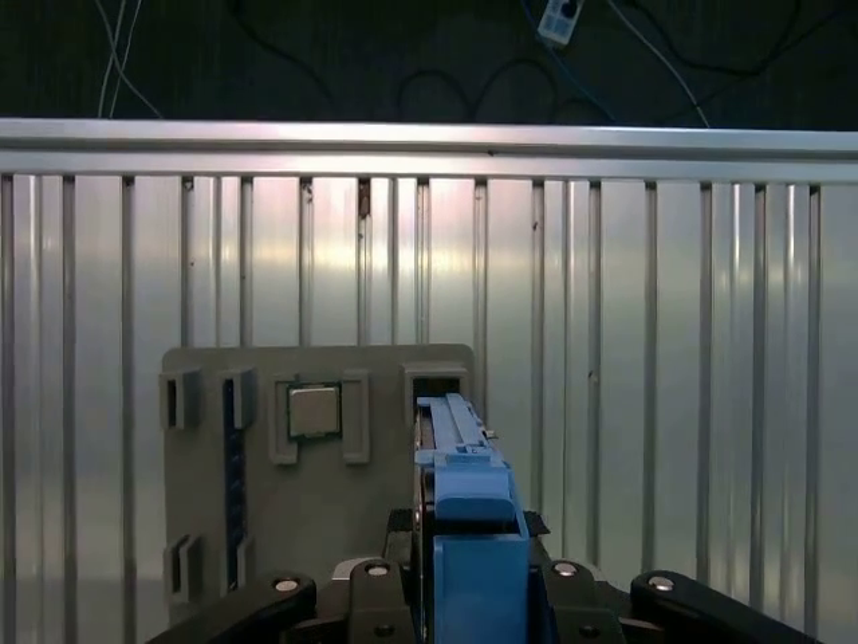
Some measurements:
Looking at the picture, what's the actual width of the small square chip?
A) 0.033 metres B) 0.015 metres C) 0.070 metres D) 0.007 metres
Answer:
A)
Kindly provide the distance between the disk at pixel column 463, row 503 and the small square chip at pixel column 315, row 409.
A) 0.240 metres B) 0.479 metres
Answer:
A)
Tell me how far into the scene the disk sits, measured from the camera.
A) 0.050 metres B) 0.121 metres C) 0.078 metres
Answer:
B)
